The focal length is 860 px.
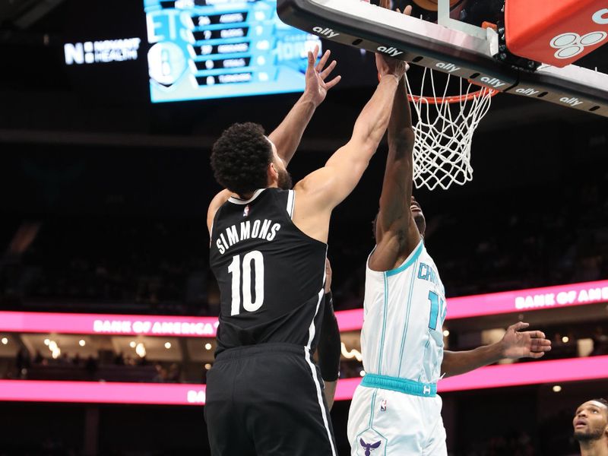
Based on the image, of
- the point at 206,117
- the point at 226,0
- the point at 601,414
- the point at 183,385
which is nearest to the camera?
the point at 601,414

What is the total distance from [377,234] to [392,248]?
0.46 ft

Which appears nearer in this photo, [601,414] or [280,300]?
[280,300]

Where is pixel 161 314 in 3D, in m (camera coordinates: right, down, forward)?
(-3.09, 1.87, 18.58)

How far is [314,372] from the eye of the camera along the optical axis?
2930 mm

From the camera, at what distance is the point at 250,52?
14.1 metres

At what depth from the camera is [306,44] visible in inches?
564

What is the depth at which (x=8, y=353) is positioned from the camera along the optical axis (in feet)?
71.3

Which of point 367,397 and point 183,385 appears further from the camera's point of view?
point 183,385

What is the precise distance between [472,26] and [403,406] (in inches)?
72.1

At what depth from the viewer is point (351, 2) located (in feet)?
12.4

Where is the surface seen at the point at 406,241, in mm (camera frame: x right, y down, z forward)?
(478, 62, 4000)

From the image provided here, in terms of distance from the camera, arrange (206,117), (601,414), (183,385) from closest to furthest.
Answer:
(601,414), (183,385), (206,117)

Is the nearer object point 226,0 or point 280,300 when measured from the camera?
point 280,300

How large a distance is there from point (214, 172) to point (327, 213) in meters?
0.48

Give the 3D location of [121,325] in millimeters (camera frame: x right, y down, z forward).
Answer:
(-3877, 2080, 18234)

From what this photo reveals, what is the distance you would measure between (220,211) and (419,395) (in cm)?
132

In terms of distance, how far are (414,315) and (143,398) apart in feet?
47.9

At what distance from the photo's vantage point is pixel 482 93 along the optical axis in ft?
16.3

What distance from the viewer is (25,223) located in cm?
2242

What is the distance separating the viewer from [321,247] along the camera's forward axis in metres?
3.06

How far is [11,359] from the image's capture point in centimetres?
2183

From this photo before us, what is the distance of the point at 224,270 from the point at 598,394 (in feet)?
48.7
